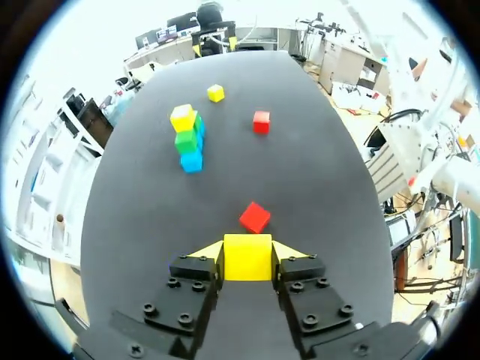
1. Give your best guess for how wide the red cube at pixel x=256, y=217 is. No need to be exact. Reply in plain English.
Side to side, the width of the red cube at pixel x=256, y=217 is about 34 millimeters.
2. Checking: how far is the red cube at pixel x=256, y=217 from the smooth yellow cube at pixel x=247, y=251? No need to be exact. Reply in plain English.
From the red cube at pixel x=256, y=217 to the smooth yellow cube at pixel x=247, y=251 it is 100 millimeters.
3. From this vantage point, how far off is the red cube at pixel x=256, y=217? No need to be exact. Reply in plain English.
The red cube at pixel x=256, y=217 sits 203 millimeters from the camera.
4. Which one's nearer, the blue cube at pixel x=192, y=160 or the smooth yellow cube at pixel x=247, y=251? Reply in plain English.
Out of the blue cube at pixel x=192, y=160 and the smooth yellow cube at pixel x=247, y=251, closest to the camera is the smooth yellow cube.
